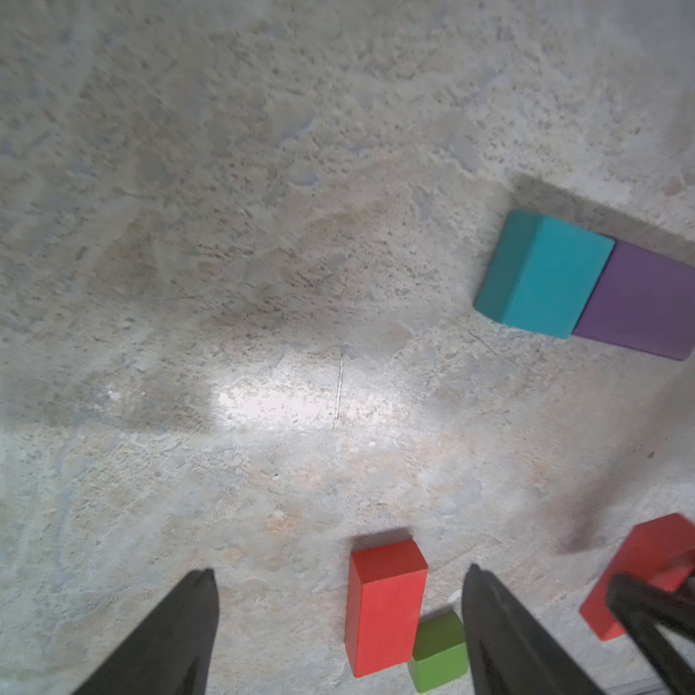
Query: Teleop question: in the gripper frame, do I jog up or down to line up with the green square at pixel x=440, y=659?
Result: Down
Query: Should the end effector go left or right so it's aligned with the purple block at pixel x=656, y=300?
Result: Right
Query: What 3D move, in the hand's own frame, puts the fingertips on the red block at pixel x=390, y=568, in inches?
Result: 0.8 inches to the right, 2.0 inches down and 1.6 inches forward
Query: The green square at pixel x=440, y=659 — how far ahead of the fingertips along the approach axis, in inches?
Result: 1.8 inches
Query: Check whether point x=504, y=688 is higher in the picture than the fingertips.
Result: No
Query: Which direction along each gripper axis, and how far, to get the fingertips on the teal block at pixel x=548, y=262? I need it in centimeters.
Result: 5.9 centimeters to the right, 6.2 centimeters up and 4.8 centimeters forward
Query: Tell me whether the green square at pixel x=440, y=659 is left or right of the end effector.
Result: Right
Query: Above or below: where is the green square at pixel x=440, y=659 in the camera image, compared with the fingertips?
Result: Below
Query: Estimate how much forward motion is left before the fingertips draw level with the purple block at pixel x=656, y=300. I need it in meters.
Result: 0.059 meters
